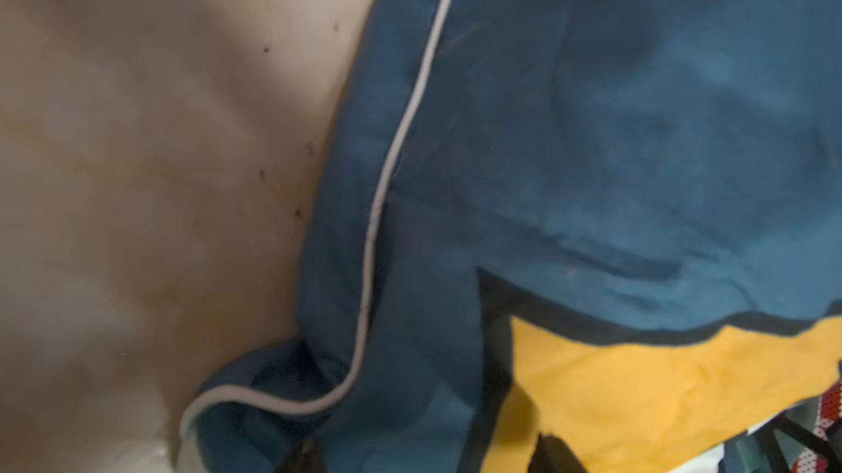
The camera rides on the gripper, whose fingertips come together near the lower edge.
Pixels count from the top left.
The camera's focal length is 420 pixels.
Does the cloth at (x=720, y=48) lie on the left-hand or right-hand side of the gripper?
Right.
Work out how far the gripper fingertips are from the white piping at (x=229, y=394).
52 mm.
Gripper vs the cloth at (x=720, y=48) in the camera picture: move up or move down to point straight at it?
Up.
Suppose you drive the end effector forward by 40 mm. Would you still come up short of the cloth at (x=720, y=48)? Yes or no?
No.
